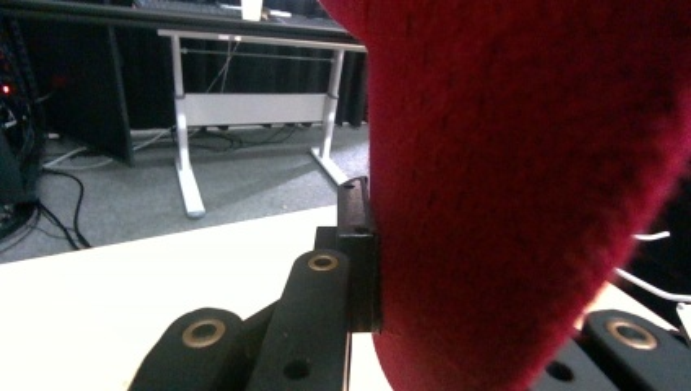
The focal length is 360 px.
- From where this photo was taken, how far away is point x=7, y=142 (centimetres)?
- 125.3 centimetres.
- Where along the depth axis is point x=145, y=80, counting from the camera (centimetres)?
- 175.8 centimetres.
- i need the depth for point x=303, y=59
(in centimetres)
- 188.1 centimetres.
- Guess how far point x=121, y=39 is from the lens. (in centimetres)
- 162.0 centimetres.
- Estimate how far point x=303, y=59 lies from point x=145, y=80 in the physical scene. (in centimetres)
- 80.1 centimetres.
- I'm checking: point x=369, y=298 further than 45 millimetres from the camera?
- Yes.
